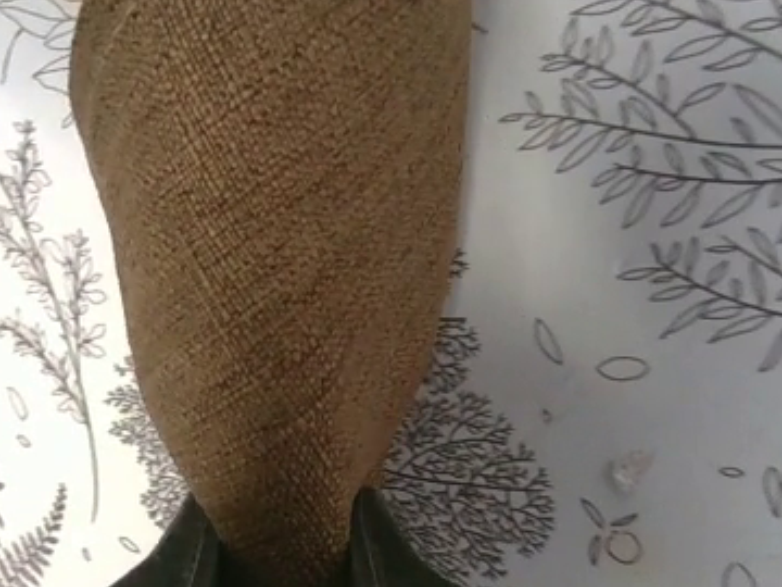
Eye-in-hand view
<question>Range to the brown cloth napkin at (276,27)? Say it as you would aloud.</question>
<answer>ten centimetres</answer>
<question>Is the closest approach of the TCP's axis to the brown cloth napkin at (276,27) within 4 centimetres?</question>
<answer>no</answer>
